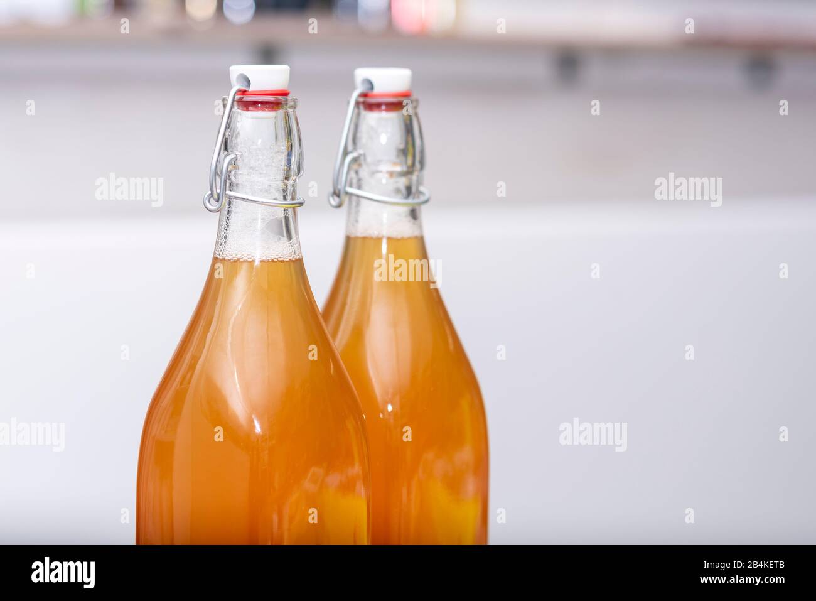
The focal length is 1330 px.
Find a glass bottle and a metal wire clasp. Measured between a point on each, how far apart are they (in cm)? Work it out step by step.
Glass bottle: at (253, 366), depth ≈ 52.3 cm
Metal wire clasp: at (228, 160), depth ≈ 51.1 cm
Difference in the image plane ≈ 8.0 cm
Depth difference = 52.3 − 51.1 = 1.2 cm
Straight-line distance = √(difference in the image plane² + depth difference²) = √(8.0² + 1.2²) = 8.1 cm
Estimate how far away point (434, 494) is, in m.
0.573
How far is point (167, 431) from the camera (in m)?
0.531
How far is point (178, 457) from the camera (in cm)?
52.6
